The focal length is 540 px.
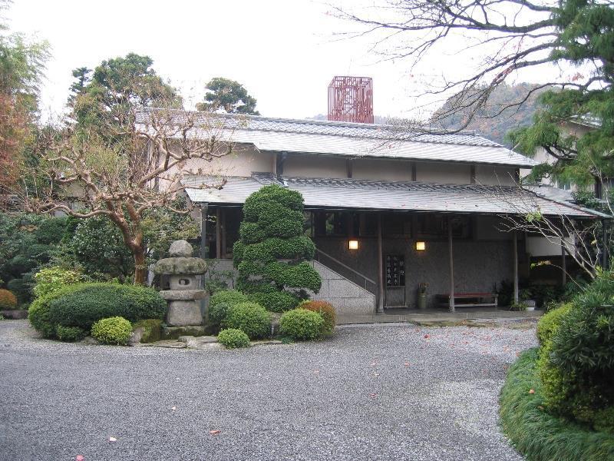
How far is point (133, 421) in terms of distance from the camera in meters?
5.23

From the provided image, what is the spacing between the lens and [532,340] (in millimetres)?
10938

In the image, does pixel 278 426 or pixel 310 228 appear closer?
pixel 278 426

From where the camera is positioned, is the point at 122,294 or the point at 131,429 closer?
the point at 131,429

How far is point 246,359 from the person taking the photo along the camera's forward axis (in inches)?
350

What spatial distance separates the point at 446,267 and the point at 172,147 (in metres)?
9.22

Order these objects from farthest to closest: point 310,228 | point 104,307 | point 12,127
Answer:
point 310,228 → point 12,127 → point 104,307

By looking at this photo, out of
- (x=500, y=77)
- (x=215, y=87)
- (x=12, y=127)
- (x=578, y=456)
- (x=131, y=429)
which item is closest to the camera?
(x=578, y=456)

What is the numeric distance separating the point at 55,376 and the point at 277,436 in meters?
3.86

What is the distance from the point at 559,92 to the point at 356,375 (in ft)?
22.7

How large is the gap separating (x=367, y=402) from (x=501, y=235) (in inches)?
512

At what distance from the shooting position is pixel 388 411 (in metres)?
5.79

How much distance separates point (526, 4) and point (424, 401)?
5277mm

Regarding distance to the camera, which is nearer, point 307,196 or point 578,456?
point 578,456

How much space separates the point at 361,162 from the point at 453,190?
10.0 feet

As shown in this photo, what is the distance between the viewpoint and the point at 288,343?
34.5ft

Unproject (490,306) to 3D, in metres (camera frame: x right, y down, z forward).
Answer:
(5.69, 2.37, 16.84)

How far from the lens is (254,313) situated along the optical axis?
10680mm

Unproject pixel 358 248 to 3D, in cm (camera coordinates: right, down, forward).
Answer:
(156, 54, 1633)

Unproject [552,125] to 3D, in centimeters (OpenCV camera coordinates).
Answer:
(546, -232, 1202)

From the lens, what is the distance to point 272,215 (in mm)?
11820

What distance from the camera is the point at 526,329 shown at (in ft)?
41.7

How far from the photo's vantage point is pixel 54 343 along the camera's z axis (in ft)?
32.7
